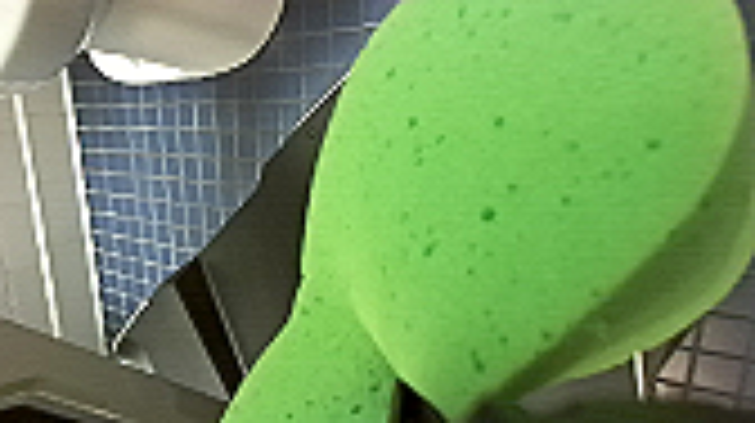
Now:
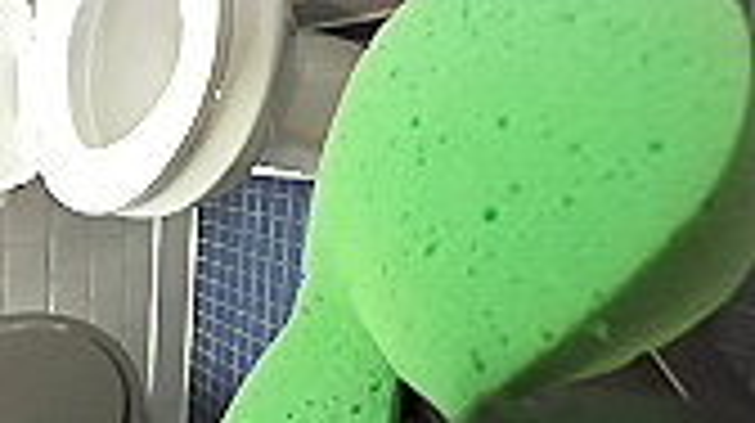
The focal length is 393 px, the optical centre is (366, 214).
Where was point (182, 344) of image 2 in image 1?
[88, 290]
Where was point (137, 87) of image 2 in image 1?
out of view
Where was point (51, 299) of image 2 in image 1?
out of view
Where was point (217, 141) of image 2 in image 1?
out of view
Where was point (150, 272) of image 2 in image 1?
[29, 211]
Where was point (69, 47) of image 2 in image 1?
out of view
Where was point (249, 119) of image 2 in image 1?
out of view
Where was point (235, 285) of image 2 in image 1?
[134, 214]
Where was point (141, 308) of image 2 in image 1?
[25, 252]
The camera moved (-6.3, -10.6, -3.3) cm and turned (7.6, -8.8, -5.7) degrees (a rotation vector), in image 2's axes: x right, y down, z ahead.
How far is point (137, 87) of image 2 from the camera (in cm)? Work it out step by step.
Match in image 1: out of view, so can't triangulate
Depth by eye ≈ 56.5 cm
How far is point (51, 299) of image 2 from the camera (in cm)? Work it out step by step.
Match in image 1: out of view, so can't triangulate
Depth by eye ≈ 87.6 cm
